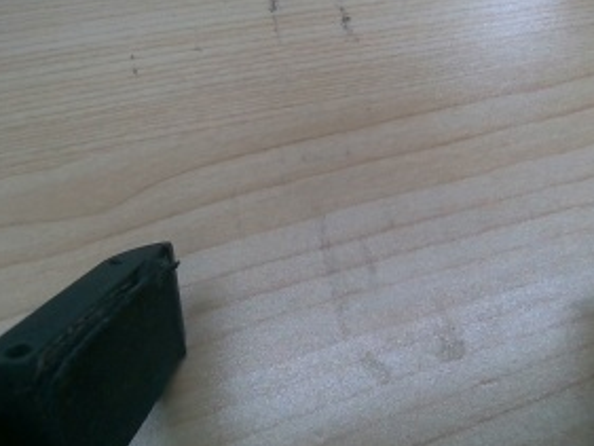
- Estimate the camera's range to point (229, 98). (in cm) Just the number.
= 13.1
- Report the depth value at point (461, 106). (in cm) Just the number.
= 12.1
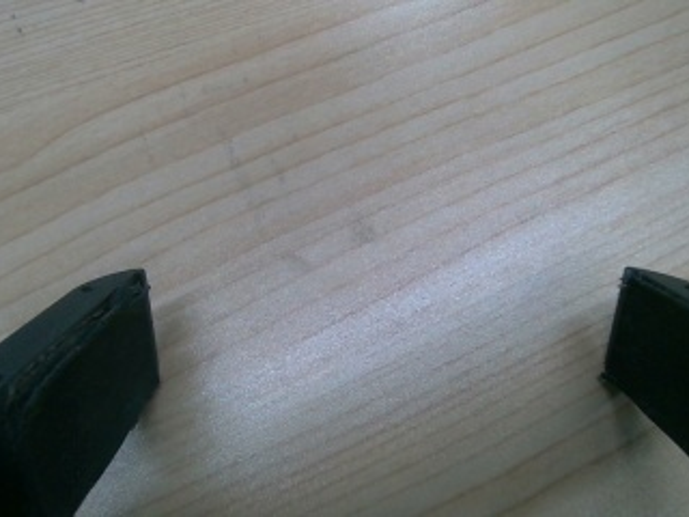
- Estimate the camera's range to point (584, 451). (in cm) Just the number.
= 9.2
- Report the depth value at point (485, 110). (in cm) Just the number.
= 12.2
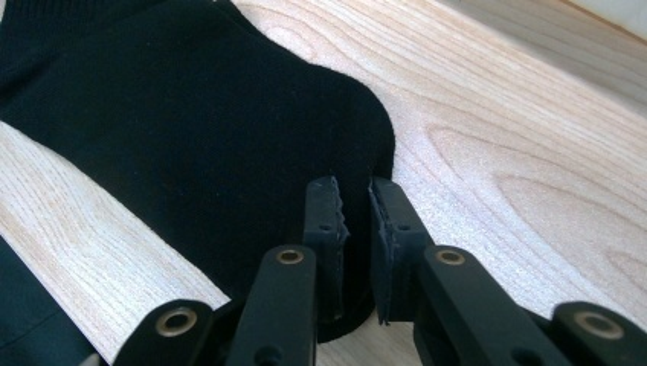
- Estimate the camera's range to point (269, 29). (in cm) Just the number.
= 13.4
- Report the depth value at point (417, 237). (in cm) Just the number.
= 6.9
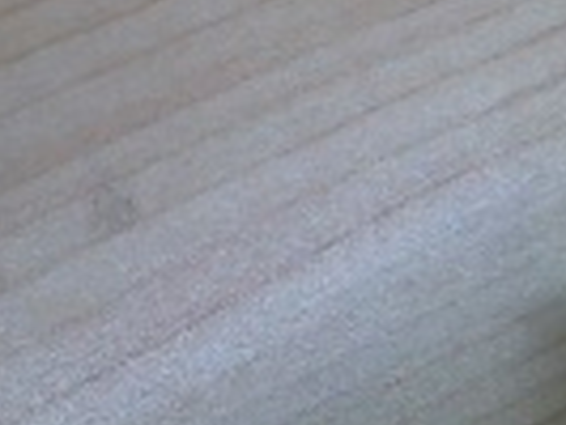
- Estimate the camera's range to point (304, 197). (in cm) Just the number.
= 10.9
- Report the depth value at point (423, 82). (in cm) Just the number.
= 11.8
